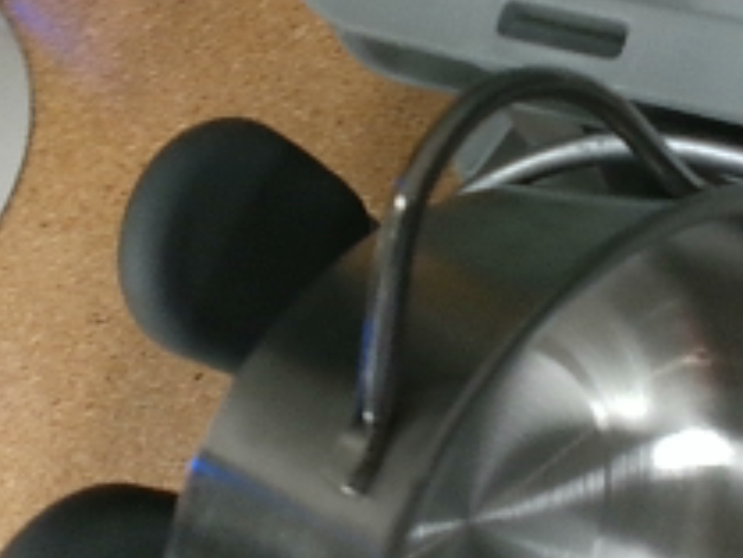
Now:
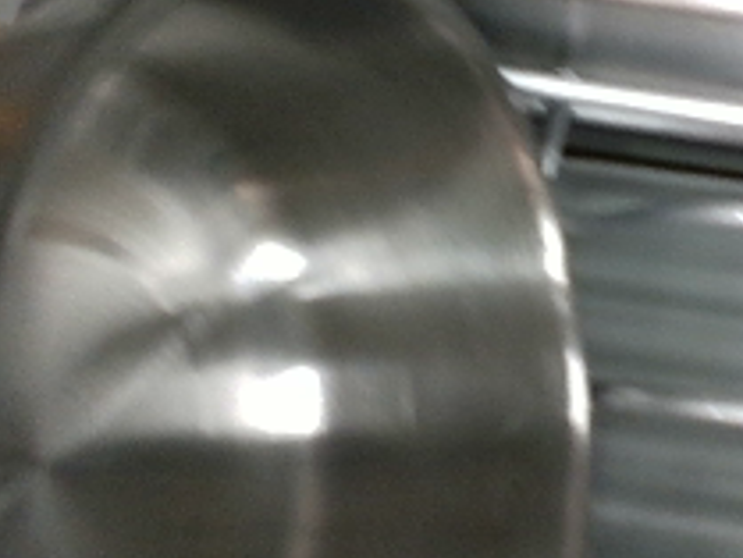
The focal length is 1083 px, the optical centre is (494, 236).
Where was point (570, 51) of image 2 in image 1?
out of view
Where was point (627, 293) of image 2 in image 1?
out of view
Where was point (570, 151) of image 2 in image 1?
out of view
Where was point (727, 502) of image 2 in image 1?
out of view
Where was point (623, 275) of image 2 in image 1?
out of view
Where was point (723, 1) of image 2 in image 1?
out of view
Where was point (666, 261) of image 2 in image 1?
out of view
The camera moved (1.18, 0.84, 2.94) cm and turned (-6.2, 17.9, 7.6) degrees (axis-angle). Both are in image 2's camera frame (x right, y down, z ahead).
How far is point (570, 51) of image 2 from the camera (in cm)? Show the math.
Match in image 1: out of view, so can't triangulate
Depth ~ 15.9 cm
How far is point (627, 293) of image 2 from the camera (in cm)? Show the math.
Match in image 1: out of view, so can't triangulate
Depth ~ 21.7 cm
